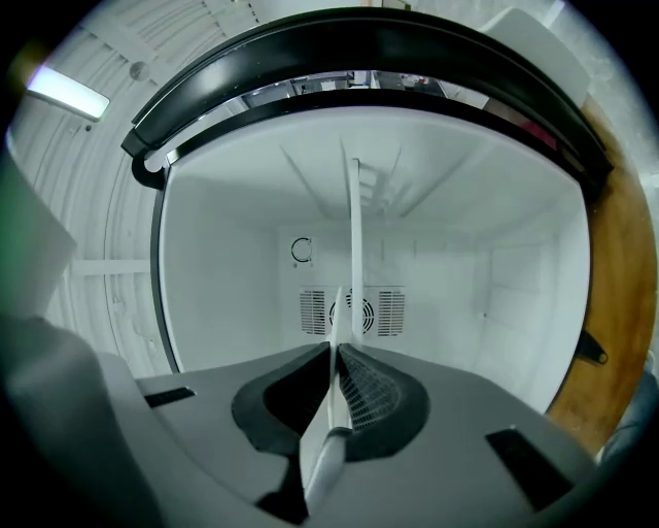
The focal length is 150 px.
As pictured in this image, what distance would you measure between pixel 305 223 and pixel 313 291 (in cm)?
14.0

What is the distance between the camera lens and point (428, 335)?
0.283m

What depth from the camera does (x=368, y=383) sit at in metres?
0.074

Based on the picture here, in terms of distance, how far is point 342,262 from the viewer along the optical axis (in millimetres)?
309

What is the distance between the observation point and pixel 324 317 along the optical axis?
1.041 feet

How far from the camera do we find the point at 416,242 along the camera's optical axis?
0.928 feet

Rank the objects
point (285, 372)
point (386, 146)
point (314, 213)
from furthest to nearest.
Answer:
point (314, 213), point (386, 146), point (285, 372)

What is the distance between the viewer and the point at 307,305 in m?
0.322

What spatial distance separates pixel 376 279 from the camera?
29.5 centimetres

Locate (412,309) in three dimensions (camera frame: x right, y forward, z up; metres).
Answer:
(0.167, 0.288, -0.083)

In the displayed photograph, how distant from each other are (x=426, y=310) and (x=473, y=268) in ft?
0.464

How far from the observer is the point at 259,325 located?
0.276 m

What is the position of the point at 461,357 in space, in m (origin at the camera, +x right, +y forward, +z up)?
(0.311, 0.271, -0.209)

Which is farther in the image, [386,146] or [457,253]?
[457,253]

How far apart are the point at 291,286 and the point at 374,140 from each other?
288mm

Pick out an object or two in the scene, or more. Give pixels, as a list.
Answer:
- plate (336, 340)

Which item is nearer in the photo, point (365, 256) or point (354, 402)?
point (354, 402)

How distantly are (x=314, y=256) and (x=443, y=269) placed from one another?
26.7 centimetres
